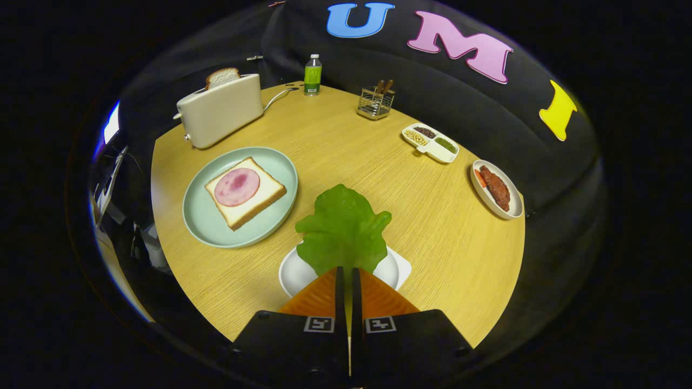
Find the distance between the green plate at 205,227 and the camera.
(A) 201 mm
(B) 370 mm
A
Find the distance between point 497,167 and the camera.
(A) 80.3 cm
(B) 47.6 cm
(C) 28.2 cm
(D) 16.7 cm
B
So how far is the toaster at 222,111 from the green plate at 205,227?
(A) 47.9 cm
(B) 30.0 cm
B
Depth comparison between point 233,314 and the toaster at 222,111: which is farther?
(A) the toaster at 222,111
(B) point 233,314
A
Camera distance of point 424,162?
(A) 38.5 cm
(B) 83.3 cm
A
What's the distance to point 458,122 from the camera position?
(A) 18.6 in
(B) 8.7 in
A
